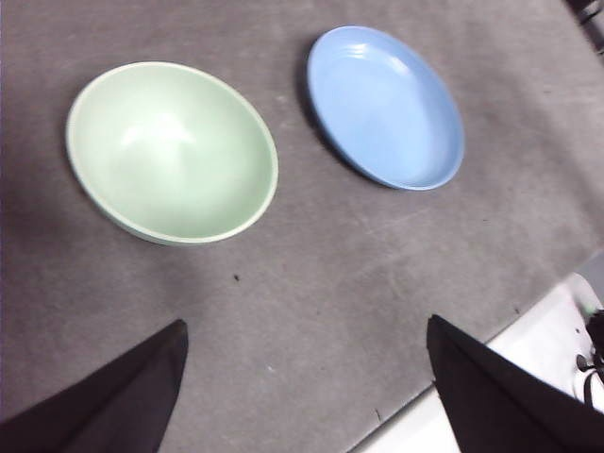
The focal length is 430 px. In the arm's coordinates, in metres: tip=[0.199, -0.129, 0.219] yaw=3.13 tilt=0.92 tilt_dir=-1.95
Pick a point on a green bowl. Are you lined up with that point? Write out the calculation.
Green bowl: pixel (171, 151)
Going straight down, the gripper lands at: (181, 400)
Error right in the image: about -0.035 m
Error up in the image: about 0.178 m
Image right, in the arm's axes = (cos(yaw), sin(yaw)) = (cos(3.13), sin(3.13)) = (-1.000, 0.012)
Image up, in the arm's axes = (-sin(yaw), cos(yaw)) = (-0.012, -1.000)
Move = error right * image right + error up * image up = -0.035 * (-1.000, 0.012) + 0.178 * (-0.012, -1.000) = (0.033, -0.178) m
Goal = tip + move = (0.199, -0.129) + (0.033, -0.178) = (0.232, -0.307) m
Distance to move = sqrt(0.033^2 + (-0.178)^2) = 0.181 m
Lined up (within 0.02 m)? 0.181 >= 0.02, so no
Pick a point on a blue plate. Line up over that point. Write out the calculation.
Blue plate: pixel (384, 108)
Going straight down, the gripper lands at: (181, 400)
Error right in the image: about 0.180 m
Error up in the image: about 0.309 m
Image right, in the arm's axes = (cos(yaw), sin(yaw)) = (cos(3.13), sin(3.13)) = (-1.000, 0.012)
Image up, in the arm's axes = (-sin(yaw), cos(yaw)) = (-0.012, -1.000)
Move = error right * image right + error up * image up = 0.180 * (-1.000, 0.012) + 0.309 * (-0.012, -1.000) = (-0.184, -0.307) m
Goal = tip + move = (0.199, -0.129) + (-0.184, -0.307) = (0.015, -0.436) m
Distance to move = sqrt((-0.184)^2 + (-0.307)^2) = 0.358 m
Already lined up (within 0.02 m)? 0.358 >= 0.02, so no
